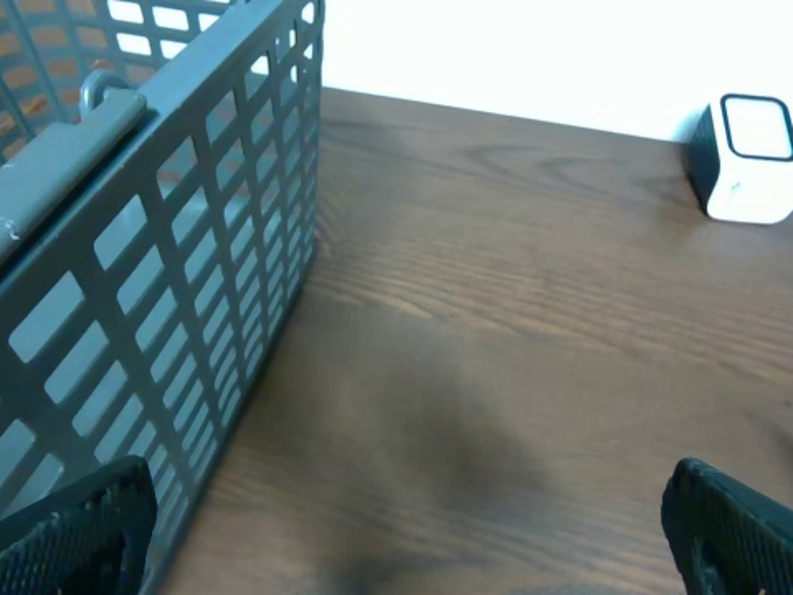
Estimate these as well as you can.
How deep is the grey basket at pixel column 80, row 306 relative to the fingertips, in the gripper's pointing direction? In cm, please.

6.7 centimetres.

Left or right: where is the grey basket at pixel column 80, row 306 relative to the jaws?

Left.

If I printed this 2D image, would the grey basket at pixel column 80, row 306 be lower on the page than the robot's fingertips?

No.

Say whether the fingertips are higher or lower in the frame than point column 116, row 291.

Lower.

